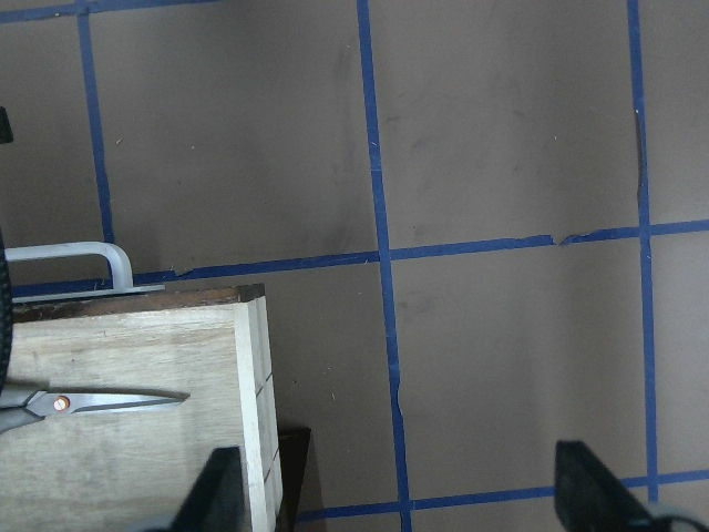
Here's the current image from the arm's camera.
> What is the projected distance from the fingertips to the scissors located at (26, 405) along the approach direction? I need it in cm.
18 cm
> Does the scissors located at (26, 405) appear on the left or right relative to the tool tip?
left
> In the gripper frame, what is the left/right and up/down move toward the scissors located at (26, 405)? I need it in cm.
23 cm left; 5 cm down
